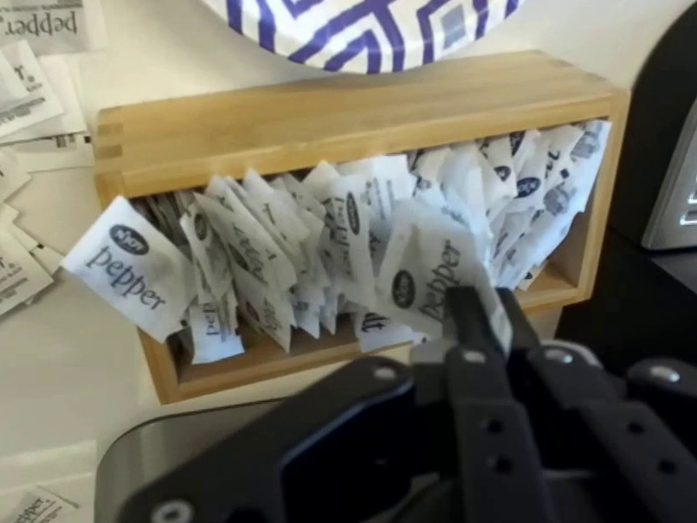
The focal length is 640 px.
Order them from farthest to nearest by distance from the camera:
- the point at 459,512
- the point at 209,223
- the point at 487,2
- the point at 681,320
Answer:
the point at 681,320 → the point at 487,2 → the point at 209,223 → the point at 459,512

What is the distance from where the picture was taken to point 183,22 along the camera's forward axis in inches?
8.61

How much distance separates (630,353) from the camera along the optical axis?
0.997 feet

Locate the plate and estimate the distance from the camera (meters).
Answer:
(365, 17), 0.213 meters

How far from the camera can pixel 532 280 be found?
25.2 centimetres

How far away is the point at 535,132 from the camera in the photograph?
0.693ft

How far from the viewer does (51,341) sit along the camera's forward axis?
268mm

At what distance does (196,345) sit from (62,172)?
0.274 feet

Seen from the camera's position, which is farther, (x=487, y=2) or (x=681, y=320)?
(x=681, y=320)

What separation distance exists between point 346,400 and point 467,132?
4.69 inches

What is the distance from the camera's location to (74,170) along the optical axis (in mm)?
235

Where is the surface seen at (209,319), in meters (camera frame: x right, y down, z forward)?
(-0.045, 0.019, 0.207)

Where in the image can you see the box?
[321,129]

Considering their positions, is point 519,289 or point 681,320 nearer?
point 519,289

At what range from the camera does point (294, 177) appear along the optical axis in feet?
0.634

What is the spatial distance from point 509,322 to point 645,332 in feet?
0.590

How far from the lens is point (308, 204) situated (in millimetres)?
194

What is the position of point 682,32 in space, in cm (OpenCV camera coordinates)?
(14.4, -9.9, 27.1)

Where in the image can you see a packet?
(433, 254)

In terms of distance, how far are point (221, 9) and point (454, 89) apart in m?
0.084
